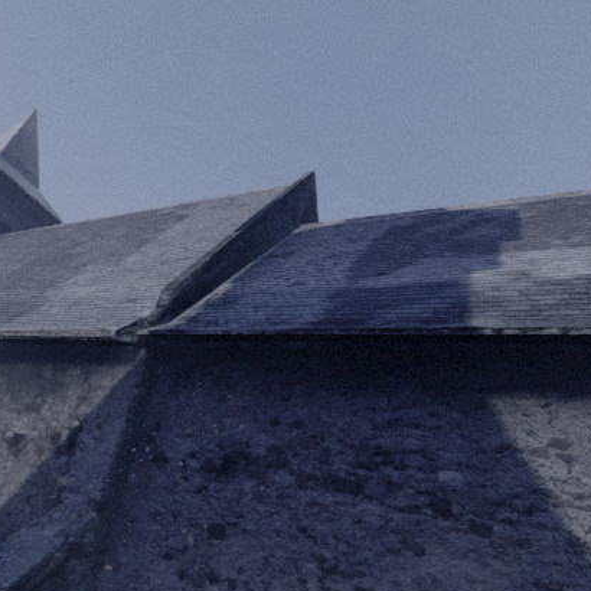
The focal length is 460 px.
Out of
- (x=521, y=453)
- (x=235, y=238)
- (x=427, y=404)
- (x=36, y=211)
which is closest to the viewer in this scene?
(x=521, y=453)

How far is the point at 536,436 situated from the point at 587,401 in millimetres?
496

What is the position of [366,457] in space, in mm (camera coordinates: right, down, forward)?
(682, 1599, 4481)

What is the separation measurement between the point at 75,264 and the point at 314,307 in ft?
20.6

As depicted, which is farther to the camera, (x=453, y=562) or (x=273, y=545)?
(x=273, y=545)

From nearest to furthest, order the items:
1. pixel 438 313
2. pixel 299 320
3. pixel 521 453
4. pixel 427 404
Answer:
pixel 521 453 < pixel 427 404 < pixel 438 313 < pixel 299 320

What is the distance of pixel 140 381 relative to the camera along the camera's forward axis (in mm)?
5566

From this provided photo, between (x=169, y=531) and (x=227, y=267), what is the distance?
434 cm

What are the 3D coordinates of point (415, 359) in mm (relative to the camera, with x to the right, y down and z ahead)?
(1194, 674, 4822)

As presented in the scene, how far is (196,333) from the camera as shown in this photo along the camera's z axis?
5.27 meters

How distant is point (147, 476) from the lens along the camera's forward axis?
515 cm

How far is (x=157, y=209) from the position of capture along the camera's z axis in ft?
44.0

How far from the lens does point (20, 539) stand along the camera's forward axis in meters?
4.41

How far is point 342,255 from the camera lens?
7969 millimetres

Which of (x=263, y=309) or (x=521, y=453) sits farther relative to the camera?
(x=263, y=309)

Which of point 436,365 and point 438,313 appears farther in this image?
point 438,313

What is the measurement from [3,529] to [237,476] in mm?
3111

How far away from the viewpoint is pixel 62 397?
576cm

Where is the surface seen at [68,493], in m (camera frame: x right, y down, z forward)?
(-2.70, 2.36, 4.98)

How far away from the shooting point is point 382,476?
14.3 feet

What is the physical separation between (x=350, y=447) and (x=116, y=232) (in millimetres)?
9405

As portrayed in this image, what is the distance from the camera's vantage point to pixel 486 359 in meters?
4.60

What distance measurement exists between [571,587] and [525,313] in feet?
7.74
